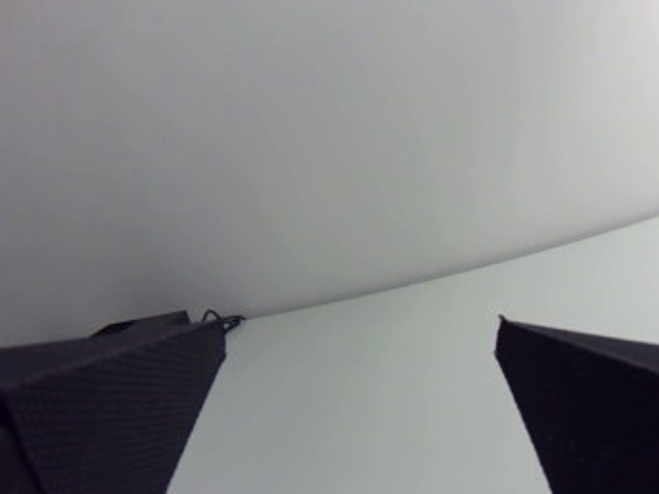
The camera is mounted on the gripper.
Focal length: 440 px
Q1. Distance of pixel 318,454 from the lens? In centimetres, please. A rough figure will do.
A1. 38

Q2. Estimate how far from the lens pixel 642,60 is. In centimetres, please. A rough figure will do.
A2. 61

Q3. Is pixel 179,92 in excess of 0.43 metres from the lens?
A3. Yes.

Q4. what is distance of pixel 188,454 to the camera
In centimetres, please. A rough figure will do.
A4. 43

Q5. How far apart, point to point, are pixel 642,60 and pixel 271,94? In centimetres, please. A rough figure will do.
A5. 72

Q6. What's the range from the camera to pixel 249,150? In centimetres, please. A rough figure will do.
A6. 79

